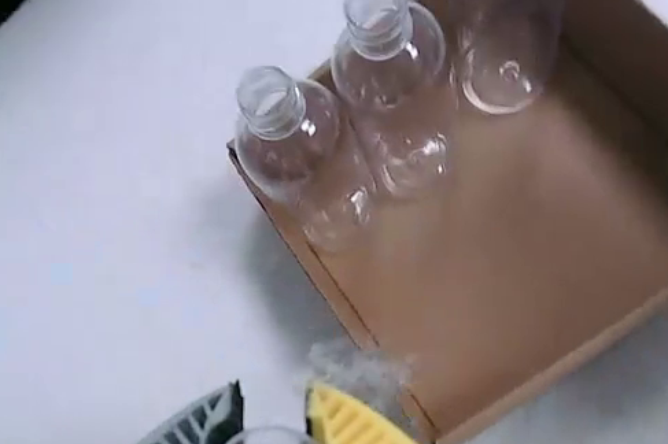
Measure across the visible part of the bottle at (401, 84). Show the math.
Actual size ≈ 3.9 cm
Endpoints: (341, 96), (448, 76)
Size in pixels = √((448 - 341)² + (96 - 76)²) = 109 px
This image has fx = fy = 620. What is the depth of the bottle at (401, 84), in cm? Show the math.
Distance from the camera = focal length · actual size / size in pixels = 620 · 3.9 / 109 = 22.2 cm
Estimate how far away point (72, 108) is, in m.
0.363
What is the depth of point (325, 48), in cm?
32.6
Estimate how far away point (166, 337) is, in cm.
31.4
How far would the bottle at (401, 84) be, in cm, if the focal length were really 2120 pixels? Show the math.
Distance from the camera = focal length · actual size / size in pixels = 2120 · 3.9 / 109 = 75.9 cm
